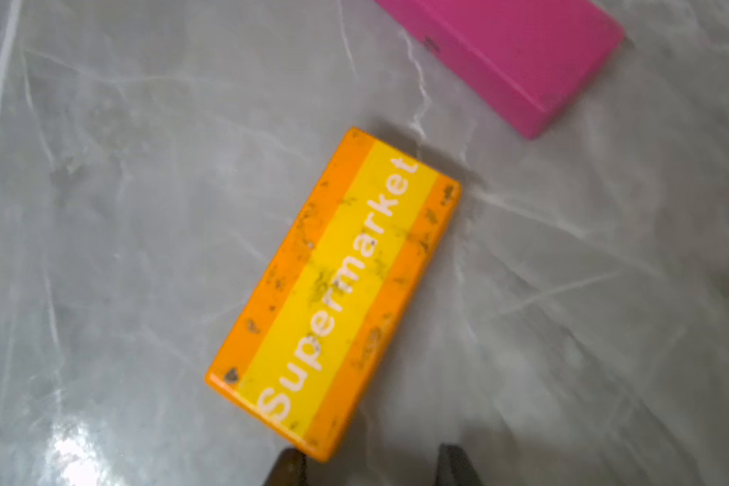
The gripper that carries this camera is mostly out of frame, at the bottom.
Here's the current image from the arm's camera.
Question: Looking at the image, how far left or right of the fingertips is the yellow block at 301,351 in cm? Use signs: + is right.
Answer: -1.4

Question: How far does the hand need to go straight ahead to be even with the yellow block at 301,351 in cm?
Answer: 0.8

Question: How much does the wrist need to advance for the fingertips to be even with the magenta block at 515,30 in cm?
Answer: 5.2

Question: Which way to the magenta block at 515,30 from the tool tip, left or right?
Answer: right

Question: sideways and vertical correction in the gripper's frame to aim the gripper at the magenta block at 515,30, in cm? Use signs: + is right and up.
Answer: 3.2, 7.1

